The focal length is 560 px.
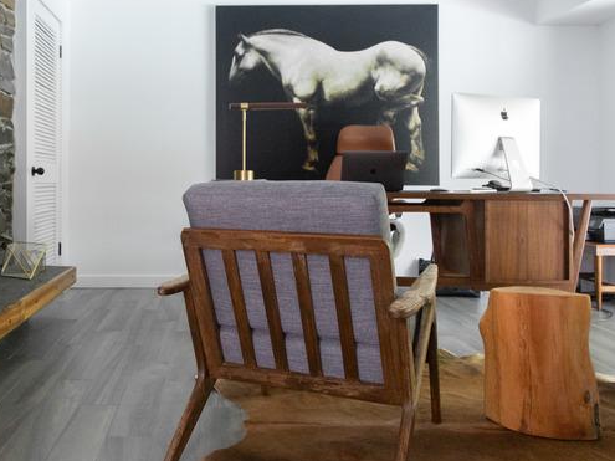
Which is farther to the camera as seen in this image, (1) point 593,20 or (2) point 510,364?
(1) point 593,20

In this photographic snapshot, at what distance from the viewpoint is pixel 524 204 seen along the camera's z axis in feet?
9.10

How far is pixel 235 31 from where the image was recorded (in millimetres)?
4687

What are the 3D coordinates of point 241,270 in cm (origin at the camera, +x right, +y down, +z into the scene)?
(-19, 11, 162)

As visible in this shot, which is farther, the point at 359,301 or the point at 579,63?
the point at 579,63

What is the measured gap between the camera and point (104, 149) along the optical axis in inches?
185

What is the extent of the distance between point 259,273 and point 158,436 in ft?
2.48

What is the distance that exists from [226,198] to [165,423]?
3.14 ft

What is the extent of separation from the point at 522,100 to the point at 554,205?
22.8 inches

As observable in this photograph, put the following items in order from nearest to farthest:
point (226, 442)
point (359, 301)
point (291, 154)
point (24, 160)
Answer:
point (359, 301), point (226, 442), point (24, 160), point (291, 154)

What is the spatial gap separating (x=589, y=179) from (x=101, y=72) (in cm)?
433

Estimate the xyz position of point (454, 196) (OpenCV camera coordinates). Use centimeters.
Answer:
(70, -17, 280)

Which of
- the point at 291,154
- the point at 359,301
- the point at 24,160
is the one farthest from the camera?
the point at 291,154

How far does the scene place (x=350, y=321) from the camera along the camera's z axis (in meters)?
1.55

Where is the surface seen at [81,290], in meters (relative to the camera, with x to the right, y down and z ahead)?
(-1.90, 0.50, 4.60)

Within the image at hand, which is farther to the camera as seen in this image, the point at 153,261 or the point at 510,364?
the point at 153,261

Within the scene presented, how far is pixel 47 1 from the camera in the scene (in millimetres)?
3968

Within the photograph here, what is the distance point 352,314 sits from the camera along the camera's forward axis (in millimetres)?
1546

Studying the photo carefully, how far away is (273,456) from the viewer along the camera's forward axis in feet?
5.87

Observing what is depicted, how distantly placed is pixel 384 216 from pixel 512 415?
102 centimetres

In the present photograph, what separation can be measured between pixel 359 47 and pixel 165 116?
176 cm

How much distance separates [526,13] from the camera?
5013mm

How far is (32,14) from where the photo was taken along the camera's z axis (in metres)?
3.68
